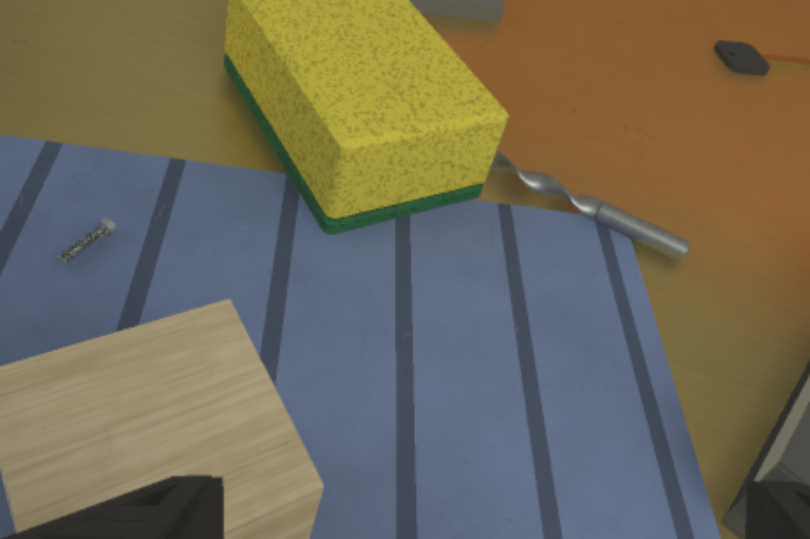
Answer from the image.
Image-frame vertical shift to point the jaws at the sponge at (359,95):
Up
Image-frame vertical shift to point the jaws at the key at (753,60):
Up
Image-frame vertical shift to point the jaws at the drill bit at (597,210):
Up
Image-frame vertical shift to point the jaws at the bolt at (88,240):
Up
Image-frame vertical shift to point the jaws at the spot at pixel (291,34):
Up
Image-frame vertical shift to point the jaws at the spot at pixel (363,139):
Up
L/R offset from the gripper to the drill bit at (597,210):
Right by 3.8 centimetres
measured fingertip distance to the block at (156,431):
7.1 centimetres
